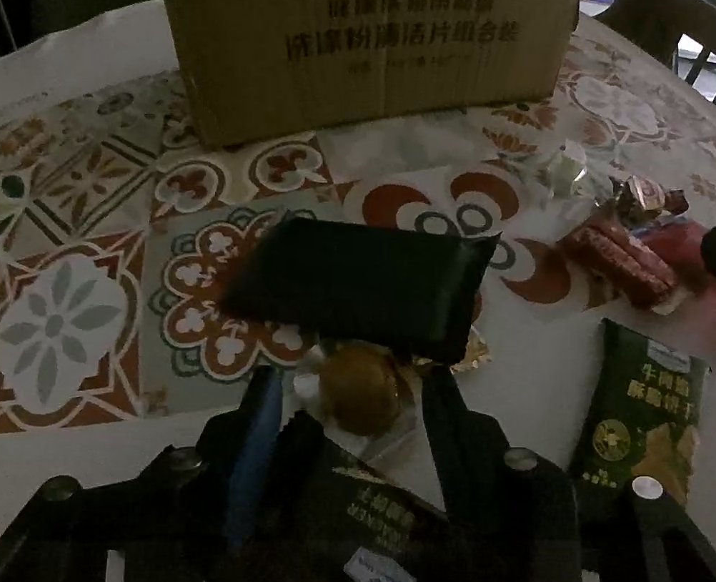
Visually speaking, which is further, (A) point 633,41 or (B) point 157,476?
(A) point 633,41

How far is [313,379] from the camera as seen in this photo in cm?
14.1

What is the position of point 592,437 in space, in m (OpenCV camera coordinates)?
(0.073, 0.047, 0.119)

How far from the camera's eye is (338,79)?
0.673 ft

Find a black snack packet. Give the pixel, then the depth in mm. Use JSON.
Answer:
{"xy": [357, 545], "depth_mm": 103}

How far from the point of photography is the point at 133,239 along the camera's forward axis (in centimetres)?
18.4

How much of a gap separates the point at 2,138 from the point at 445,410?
383 millimetres

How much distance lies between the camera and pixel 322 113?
21.9 centimetres

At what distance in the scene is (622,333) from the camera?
0.139 m

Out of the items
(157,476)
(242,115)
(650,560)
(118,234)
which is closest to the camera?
(650,560)

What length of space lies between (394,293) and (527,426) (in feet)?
0.208

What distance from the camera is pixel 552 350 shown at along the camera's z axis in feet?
0.487

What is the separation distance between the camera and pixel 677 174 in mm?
216

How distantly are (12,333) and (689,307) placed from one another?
0.303m

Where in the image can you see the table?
[0, 502]

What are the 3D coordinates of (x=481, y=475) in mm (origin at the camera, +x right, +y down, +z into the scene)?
(24, 36, 78)

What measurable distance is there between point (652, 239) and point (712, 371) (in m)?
0.067

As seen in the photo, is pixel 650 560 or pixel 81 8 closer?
pixel 650 560

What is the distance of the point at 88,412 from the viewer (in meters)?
0.133
